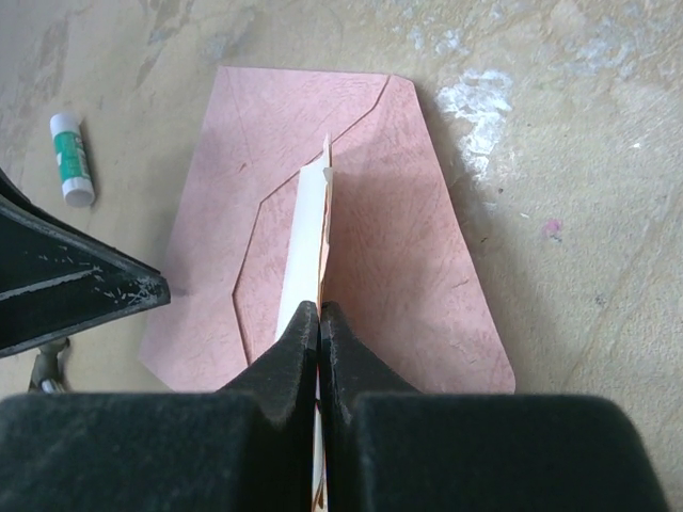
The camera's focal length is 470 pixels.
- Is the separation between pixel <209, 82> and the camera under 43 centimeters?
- yes
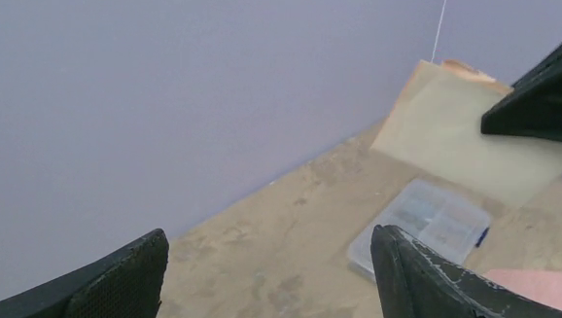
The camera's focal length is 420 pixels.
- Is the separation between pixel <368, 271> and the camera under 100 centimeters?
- yes
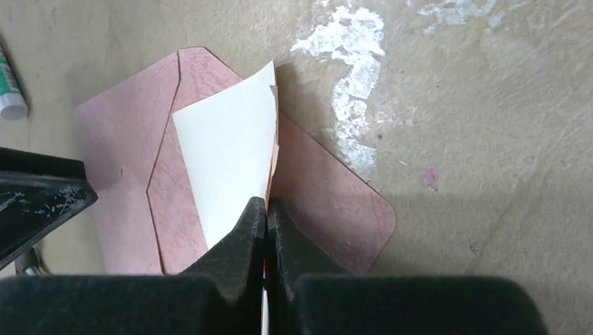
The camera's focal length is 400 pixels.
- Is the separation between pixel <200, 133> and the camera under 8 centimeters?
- no
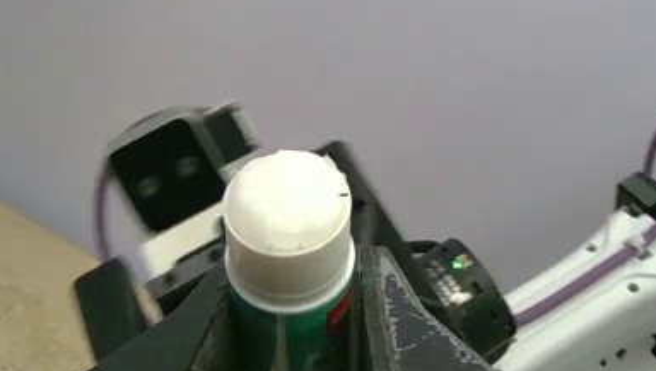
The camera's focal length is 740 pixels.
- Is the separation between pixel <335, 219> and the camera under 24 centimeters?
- yes
